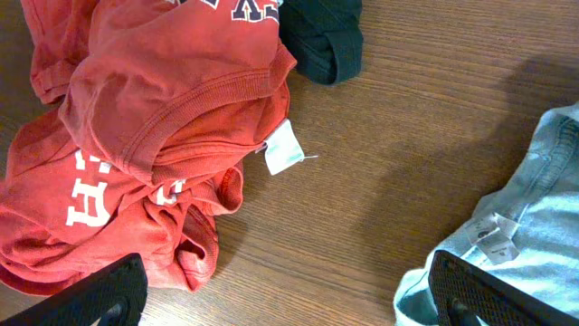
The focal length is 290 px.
Which is closer to your fingertips, the small white label at (284, 153) or the black garment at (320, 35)?
Answer:
the small white label
